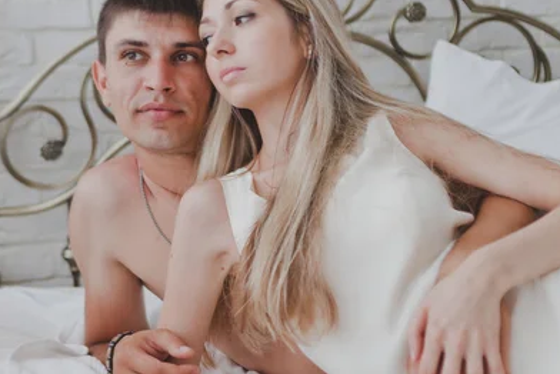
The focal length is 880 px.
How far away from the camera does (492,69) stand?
188 centimetres

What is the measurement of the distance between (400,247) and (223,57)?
0.34 metres

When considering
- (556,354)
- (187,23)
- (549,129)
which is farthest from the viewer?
(549,129)

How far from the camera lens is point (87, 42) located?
1.80m

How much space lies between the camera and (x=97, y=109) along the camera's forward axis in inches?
75.8

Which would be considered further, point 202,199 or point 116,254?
point 116,254

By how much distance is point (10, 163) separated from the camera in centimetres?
188

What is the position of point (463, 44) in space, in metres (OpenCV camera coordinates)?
(0.44, -0.34, 2.10)

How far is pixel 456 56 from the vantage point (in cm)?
190

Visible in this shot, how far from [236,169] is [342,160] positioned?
22cm

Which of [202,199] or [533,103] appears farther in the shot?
[533,103]

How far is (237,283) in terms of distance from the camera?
1128 millimetres

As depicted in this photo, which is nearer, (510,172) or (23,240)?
(510,172)

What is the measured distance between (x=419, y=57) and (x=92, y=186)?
0.88 m

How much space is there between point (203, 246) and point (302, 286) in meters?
0.15

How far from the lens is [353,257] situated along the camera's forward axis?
3.46ft

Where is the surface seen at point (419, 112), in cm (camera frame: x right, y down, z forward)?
(19, -10, 118)

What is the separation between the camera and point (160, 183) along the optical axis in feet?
4.69

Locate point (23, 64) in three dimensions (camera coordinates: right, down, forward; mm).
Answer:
(-539, -257, 1873)

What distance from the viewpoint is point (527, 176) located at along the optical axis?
112 cm

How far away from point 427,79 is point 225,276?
1084 millimetres

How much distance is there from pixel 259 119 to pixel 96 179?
383mm

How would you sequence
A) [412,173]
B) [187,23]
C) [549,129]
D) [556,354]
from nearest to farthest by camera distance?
[556,354] → [412,173] → [187,23] → [549,129]
